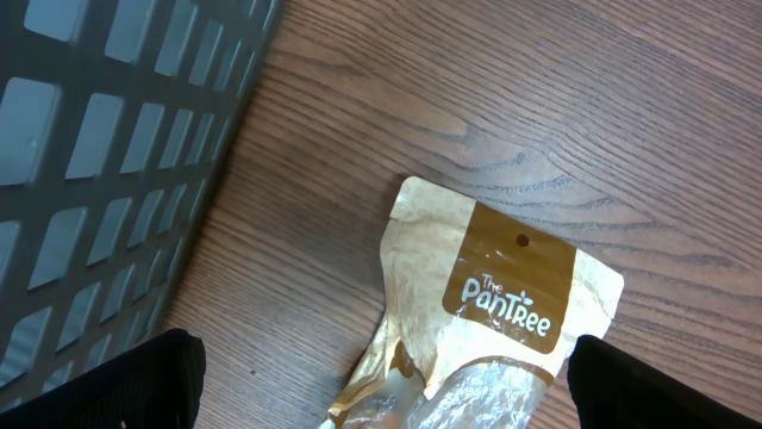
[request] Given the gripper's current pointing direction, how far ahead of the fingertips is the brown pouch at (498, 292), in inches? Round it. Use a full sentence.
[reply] The approach-axis offset between the TCP and the brown pouch at (498, 292) is 4 inches.
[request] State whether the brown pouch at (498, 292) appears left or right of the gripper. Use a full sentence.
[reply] From the hand's current position, the brown pouch at (498, 292) is to the right.
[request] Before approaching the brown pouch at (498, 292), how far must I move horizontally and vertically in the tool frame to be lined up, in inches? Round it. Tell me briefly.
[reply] It's 3 inches to the right and 2 inches down.
